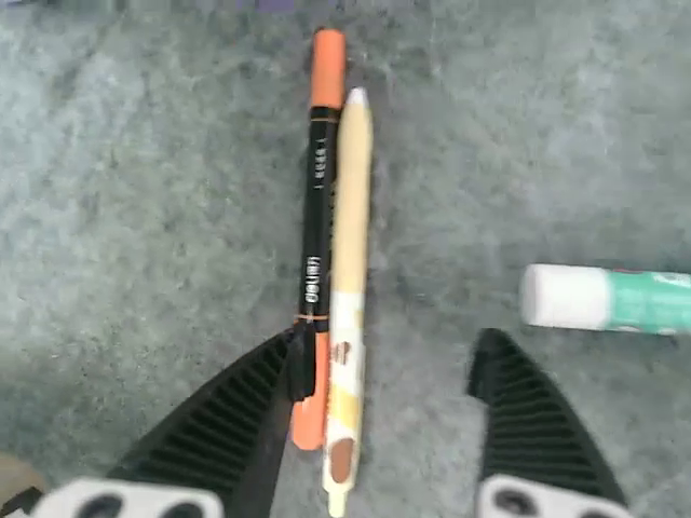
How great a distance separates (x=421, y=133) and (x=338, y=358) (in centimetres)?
8.4

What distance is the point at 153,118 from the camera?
179mm

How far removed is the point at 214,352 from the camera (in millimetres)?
179

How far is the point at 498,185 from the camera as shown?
170mm

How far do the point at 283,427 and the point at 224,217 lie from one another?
9.1 centimetres

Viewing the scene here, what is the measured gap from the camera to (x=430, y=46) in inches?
6.78

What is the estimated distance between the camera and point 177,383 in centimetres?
18.0

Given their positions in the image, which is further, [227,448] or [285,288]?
[285,288]

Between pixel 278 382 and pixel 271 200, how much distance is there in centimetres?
8.5

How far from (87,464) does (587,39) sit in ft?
0.785

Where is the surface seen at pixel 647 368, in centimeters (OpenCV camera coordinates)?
(10.0, 3.8, 16.8)

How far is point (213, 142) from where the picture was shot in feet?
0.581

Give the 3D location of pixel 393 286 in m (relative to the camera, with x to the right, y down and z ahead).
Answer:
(0.013, 0.010, 0.173)

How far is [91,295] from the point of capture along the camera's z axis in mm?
182

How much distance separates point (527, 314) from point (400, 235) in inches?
1.99

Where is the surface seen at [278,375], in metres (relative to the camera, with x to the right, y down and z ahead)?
(-0.018, 0.026, 0.110)

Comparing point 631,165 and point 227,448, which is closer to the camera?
point 227,448

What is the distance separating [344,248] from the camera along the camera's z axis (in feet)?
0.544

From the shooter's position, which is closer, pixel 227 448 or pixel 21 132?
pixel 227 448

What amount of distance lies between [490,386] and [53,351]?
163 millimetres

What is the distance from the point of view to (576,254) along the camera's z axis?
16.8 centimetres
